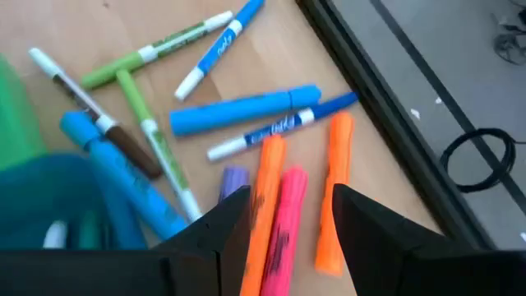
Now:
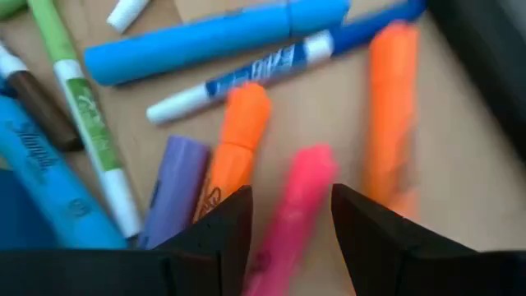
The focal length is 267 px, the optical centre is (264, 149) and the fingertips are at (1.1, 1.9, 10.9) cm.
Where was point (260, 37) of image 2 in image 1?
[275, 110]
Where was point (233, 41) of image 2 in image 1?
[260, 112]
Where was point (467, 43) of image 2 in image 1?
[381, 117]
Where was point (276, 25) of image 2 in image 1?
[284, 104]
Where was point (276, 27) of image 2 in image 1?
[283, 105]
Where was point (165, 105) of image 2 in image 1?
[220, 149]
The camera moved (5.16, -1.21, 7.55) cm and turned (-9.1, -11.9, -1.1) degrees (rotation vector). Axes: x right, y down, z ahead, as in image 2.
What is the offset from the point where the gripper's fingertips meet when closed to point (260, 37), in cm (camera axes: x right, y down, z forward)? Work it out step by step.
Same point in image 1: (275, 110)
Lens distortion: small
Corrected for the turn = (275, 110) rotated by (9.1, 11.9, 1.1) degrees = (335, 64)
Parallax in x = 335 − 260 = 75 px
Pixels from centre = 335 − 264 = 71 px
Depth = (focal length × move right − pixels from centre × move ahead) / parallax = (267 × 5.16 − 71 × 7.55) / 75 = (1377.72 − 536.05) / 75 = 841.67 / 75 = 11.2 cm
Right of the camera = (x − centre x) × depth / focal length = (260 − 264) × 11.2 / 267 = -0.2 cm
Down from the camera = (y − centre y) × depth / focal length = (37 − 149) × 11.2 / 267 = -4.7 cm
Offset = (right, down, depth) − fingertips = (-0.2, -4.7, 11.2) − (1.1, 1.9, 10.9) = (-1.3, -6.6, 0.3) cm
Between the fingers? no
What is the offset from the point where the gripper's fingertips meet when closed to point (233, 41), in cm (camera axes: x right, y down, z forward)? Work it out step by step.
Same point in image 1: (260, 112)
Lens distortion: small
Corrected for the turn = (260, 112) rotated by (9.1, 11.9, 1.1) degrees = (318, 67)
Parallax in x = 318 − 233 = 85 px
Pixels from centre = 318 − 264 = 54 px
Depth = (focal length × move right − pixels from centre × move ahead) / parallax = (267 × 5.16 − 54 × 7.55) / 85 = (1377.72 − 407.7) / 85 = 970.02 / 85 = 11.4 cm
Right of the camera = (x − centre x) × depth / focal length = (233 − 264) × 11.4 / 267 = -1.3 cm
Down from the camera = (y − centre y) × depth / focal length = (41 − 149) × 11.4 / 267 = -4.6 cm
Offset = (right, down, depth) − fingertips = (-1.3, -4.6, 11.4) − (1.1, 1.9, 10.9) = (-2.4, -6.5, 0.5) cm
Between the fingers? no
